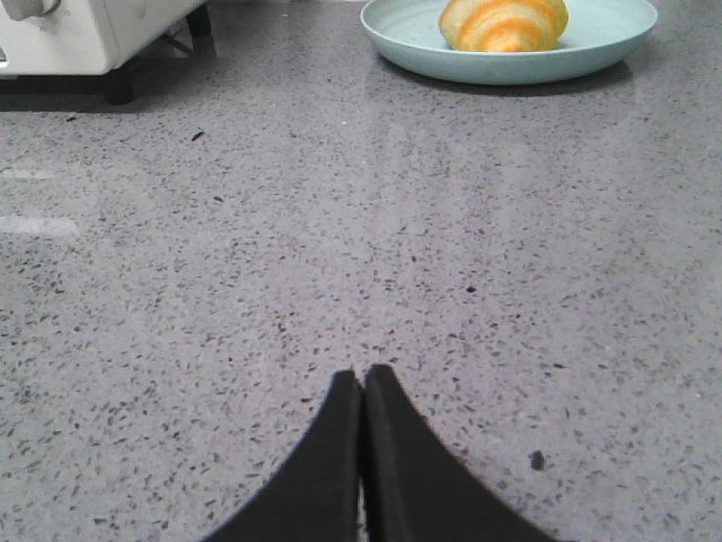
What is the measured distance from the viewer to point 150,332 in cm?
19.3

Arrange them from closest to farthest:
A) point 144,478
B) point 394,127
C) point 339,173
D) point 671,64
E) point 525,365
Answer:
1. point 144,478
2. point 525,365
3. point 339,173
4. point 394,127
5. point 671,64

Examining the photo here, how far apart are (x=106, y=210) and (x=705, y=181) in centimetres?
27.6

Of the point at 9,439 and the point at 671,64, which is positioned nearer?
the point at 9,439

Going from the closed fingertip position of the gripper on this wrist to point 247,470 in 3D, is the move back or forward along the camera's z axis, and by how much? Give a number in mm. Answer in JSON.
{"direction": "forward", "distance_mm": 33}

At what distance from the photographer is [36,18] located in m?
0.305

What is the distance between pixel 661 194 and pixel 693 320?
0.081 metres

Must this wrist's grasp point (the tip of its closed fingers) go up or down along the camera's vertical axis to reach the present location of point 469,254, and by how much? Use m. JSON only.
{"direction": "up", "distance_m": 0.034}

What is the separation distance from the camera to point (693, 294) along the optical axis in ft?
0.648

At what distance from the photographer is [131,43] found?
33.8cm

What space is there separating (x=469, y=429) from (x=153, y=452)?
0.292 ft

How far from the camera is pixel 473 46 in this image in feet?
1.176

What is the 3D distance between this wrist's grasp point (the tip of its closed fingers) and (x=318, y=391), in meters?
0.056

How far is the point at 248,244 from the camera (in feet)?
0.763

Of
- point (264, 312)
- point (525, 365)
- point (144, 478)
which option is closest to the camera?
point (144, 478)

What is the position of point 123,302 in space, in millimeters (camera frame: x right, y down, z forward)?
(-90, 16, 207)

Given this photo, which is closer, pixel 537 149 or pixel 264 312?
pixel 264 312

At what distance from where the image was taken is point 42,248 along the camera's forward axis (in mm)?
235

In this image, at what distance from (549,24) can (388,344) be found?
0.274 m

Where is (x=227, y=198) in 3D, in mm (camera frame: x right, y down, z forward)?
(-66, -29, 263)

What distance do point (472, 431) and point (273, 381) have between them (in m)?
0.062

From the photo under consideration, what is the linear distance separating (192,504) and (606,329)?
0.138m

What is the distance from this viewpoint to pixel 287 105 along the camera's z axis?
0.348m

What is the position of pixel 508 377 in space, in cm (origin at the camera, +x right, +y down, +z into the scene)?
(4.4, 3.7, 17.1)

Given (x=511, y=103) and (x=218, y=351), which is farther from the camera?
(x=511, y=103)

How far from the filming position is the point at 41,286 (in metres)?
0.216

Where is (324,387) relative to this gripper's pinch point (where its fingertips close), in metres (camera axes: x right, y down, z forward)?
(-0.013, 0.008, 0.054)
